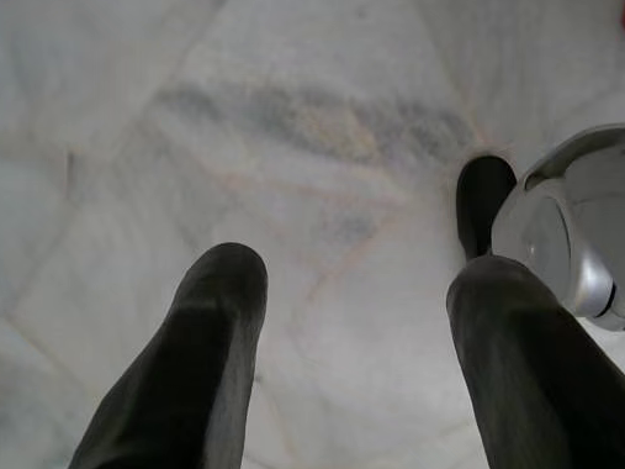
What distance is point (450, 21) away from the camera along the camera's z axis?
0.552m

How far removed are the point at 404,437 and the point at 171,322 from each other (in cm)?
64.6

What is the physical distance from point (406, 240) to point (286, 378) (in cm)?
24.6

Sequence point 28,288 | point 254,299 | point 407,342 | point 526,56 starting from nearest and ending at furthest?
point 254,299
point 526,56
point 407,342
point 28,288

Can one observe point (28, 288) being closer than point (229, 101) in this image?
No

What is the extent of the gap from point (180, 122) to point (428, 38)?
0.311 metres

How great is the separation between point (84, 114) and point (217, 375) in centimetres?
67.1

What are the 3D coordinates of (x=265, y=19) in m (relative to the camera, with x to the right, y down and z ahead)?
(-0.054, -0.249, 0.586)

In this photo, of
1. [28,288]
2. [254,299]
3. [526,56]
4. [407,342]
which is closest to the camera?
[254,299]

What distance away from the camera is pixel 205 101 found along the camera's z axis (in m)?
0.616

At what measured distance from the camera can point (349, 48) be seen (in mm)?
575

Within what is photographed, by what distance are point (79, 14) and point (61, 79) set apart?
84 millimetres

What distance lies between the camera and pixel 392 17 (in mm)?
561

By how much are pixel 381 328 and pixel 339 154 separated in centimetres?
22.4

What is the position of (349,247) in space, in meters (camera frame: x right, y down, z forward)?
(0.046, 0.017, 0.615)

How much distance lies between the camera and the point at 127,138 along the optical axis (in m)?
0.643

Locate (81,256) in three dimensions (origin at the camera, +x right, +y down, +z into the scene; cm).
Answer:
(-31.9, 3.0, 68.9)

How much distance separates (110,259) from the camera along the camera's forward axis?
68.1 centimetres

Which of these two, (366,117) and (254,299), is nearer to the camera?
(254,299)

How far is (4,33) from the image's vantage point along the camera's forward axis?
2.140 feet

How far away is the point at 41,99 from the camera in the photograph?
658 mm

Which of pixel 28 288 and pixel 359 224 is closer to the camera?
pixel 359 224

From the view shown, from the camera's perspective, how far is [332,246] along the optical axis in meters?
0.618
